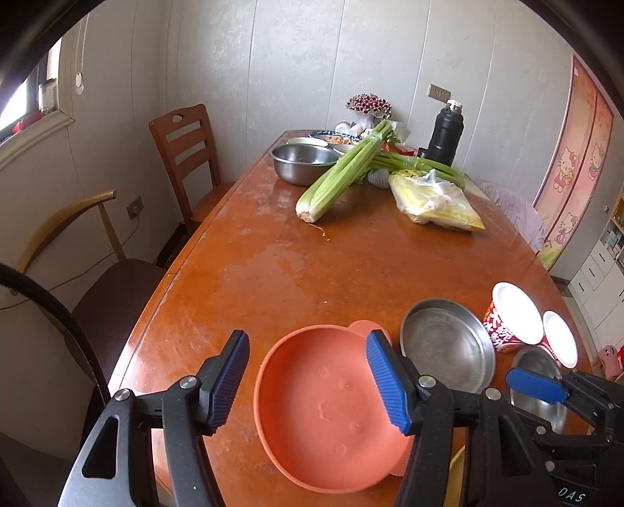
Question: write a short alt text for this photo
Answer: a robot gripper reaches over a wooden table set with bowls, paper cups and leafy green stalks.

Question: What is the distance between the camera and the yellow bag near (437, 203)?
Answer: approx. 40 centimetres

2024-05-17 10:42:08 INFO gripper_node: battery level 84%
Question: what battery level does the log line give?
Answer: 84%

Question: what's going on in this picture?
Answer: a gripper with black and blue fingers is held over a reddish-brown dining table with assorted dishes and food on it, with chairs and pale panelled walls around it.

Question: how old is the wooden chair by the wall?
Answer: can't tell from a photo

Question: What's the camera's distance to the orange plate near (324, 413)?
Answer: approx. 19 centimetres

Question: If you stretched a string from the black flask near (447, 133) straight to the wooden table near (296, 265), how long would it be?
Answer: approx. 70 centimetres

